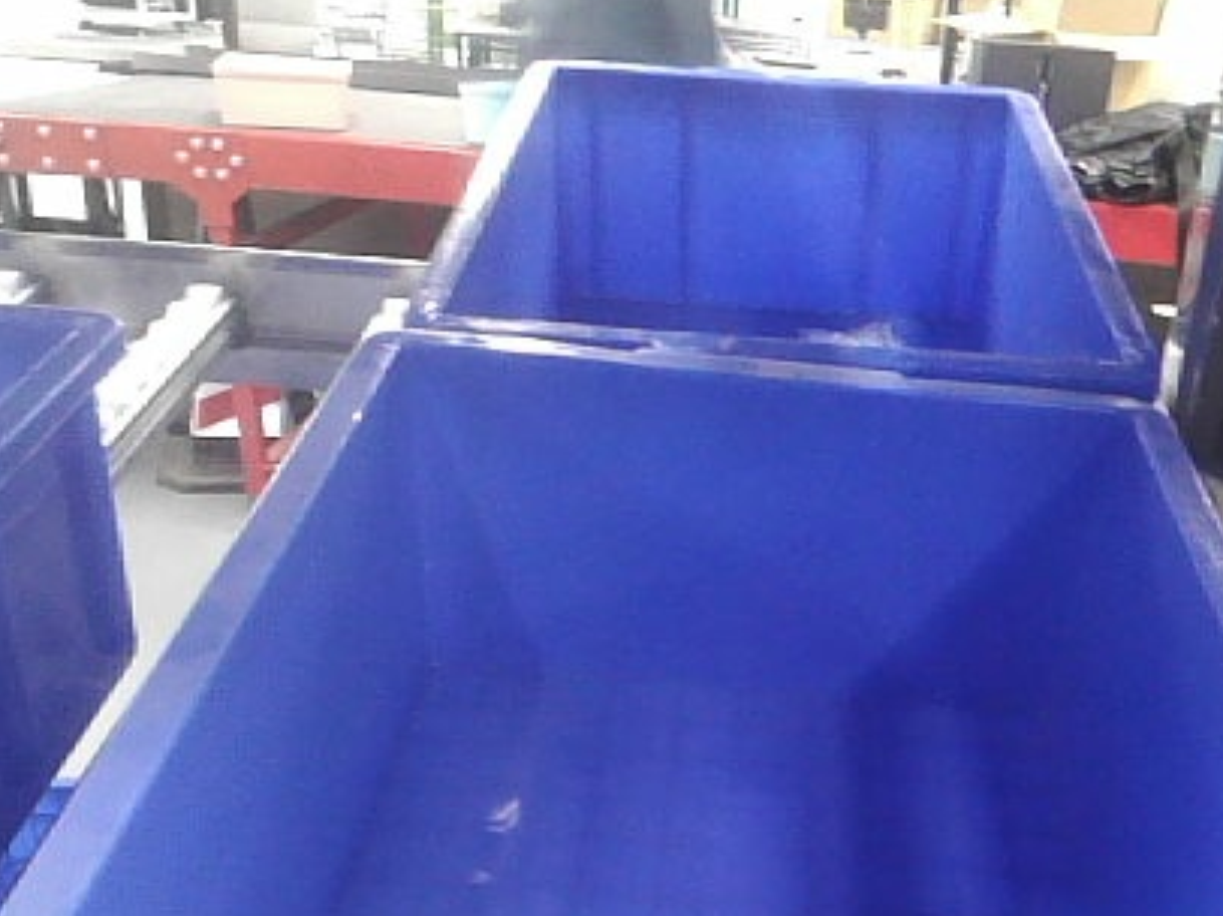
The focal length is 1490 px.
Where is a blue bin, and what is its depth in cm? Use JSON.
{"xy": [887, 227], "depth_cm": 107.5}
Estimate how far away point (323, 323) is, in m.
1.154
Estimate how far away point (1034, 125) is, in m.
1.006
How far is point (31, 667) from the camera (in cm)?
62.0
